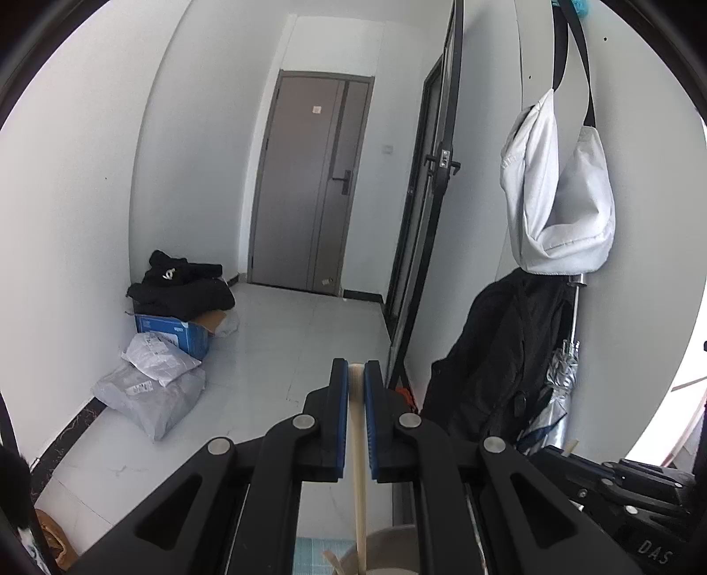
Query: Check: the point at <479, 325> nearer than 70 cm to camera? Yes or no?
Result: yes
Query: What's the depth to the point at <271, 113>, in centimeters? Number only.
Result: 188.5
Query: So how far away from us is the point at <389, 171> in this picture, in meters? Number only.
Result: 2.091
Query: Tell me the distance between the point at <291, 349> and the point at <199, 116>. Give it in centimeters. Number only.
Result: 145.4
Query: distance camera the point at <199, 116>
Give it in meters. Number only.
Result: 1.067
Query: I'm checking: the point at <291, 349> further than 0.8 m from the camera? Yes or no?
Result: yes
